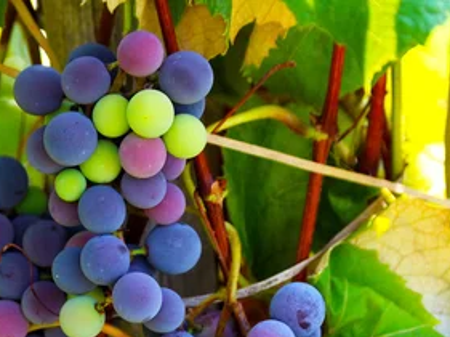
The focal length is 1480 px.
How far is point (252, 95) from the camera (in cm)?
50.0
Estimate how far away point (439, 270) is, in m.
0.496
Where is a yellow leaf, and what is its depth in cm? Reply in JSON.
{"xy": [429, 263], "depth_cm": 49.5}
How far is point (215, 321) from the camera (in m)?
0.456
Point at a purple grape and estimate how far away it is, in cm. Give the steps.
Location: (298, 308)
Edges: (277, 291), (321, 324)
Size in pixels = √((321 - 277)² + (324 - 291)²) = 55 px
True size ≈ 1.6 cm
Distance from the camera = focal length × true size / size in pixels = 1480 × 1.6 / 55 = 43.1 cm
